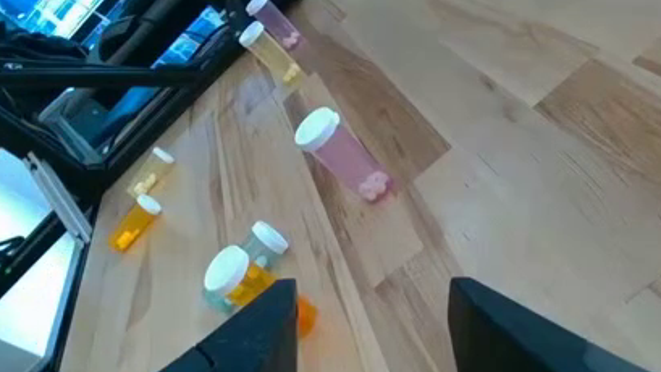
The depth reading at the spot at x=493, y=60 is 13 inches.
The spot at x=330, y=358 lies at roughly 10 inches from the camera.
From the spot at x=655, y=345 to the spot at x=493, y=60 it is 8 inches.
